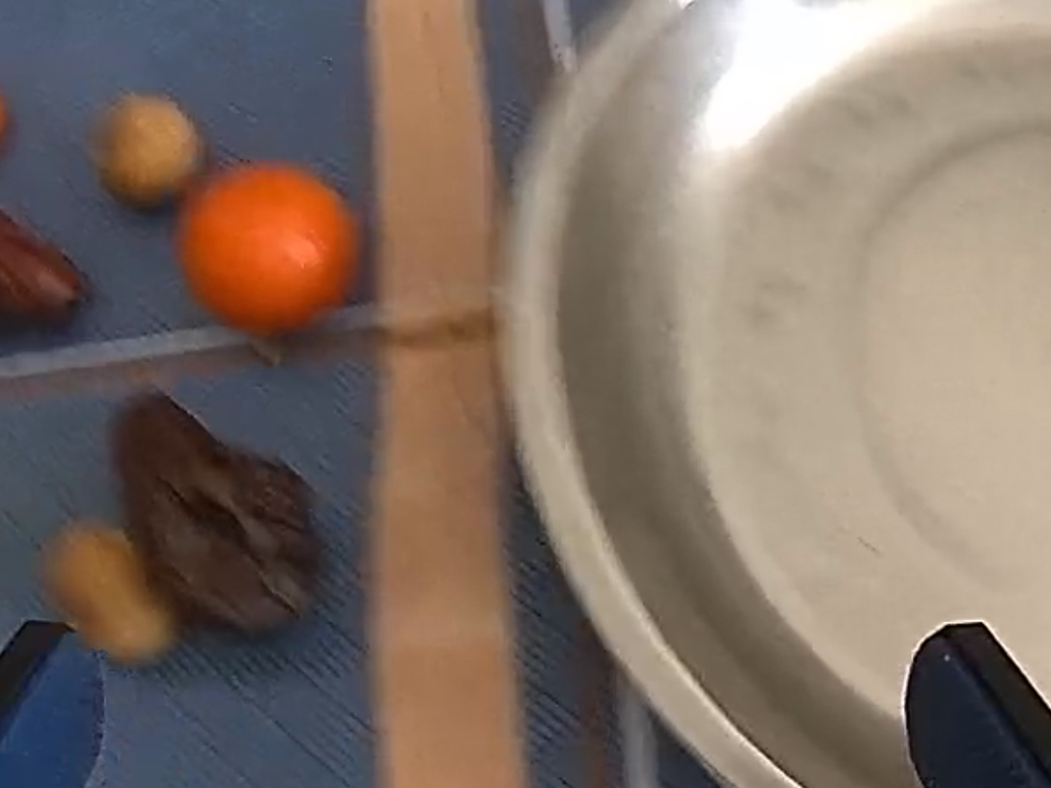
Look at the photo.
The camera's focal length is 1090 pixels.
Query: The wrinkled dark brown fruit seen at x=221, y=523 width in millimeters? Leave out the unit.
Result: 29
Query: I need the actual distance from the wrinkled dark brown fruit seen at x=221, y=523 to the steel plate seen at x=1016, y=244, not the on-screen one. Answer in millimeters. Leave out the unit.
Result: 168
Query: wondering how long the wrinkled dark brown fruit seen at x=221, y=523 is
Answer in millimeters. Leave out the unit.
Result: 42
Query: Could you figure out which of the wrinkled dark brown fruit seen at x=221, y=523 and the steel plate seen at x=1016, y=244 is farther away?
Result: steel plate
